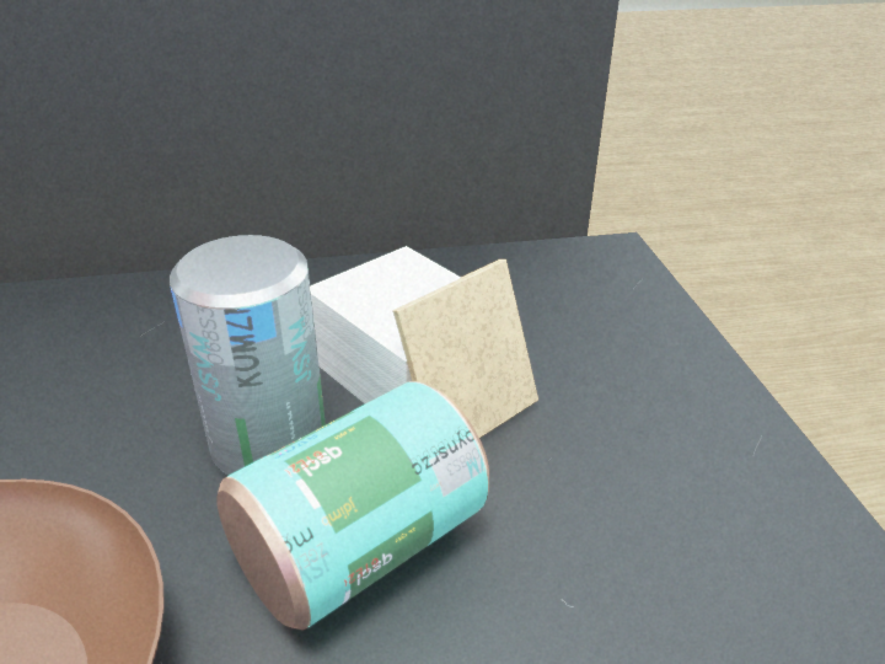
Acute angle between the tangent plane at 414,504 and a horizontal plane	64°
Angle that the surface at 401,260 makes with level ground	0°
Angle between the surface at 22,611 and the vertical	90°
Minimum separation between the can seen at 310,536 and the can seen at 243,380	2.4 cm
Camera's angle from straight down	55°
